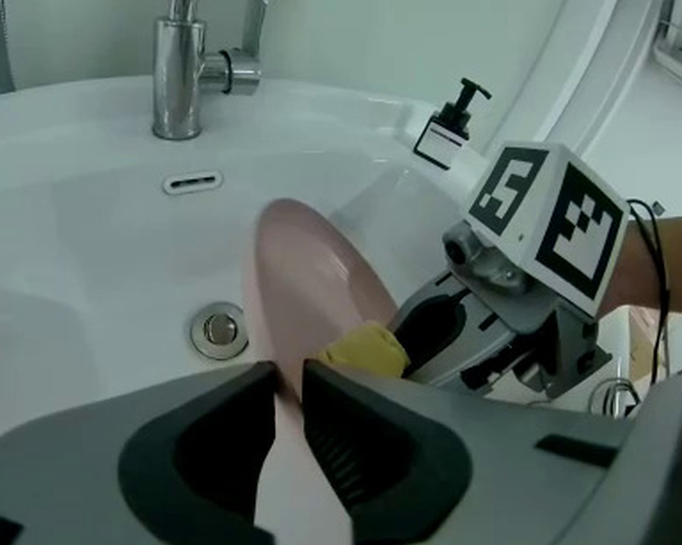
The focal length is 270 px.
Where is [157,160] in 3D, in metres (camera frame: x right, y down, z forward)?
(-0.152, -0.091, 0.177)

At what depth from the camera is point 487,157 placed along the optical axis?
115.0 centimetres

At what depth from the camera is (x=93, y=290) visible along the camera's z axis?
0.193m

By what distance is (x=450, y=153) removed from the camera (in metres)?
0.389

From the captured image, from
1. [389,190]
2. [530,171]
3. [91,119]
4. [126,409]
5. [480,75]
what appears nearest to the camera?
[126,409]

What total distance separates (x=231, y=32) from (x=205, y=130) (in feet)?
0.742

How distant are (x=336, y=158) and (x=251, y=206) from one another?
0.116 m

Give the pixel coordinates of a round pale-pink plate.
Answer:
(317,277)

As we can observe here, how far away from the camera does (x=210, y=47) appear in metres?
0.279

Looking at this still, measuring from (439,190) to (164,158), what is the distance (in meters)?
0.334

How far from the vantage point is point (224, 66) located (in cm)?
17.7

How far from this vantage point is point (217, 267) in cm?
27.2

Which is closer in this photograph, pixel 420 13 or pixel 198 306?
pixel 198 306

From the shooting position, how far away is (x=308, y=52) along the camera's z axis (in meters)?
0.382

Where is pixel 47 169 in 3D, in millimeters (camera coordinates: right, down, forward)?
(-226, -72, 122)

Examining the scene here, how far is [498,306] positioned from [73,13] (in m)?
0.539

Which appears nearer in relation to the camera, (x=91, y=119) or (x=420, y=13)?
(x=91, y=119)

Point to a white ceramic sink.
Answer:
(16,288)

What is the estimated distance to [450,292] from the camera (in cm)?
19.1
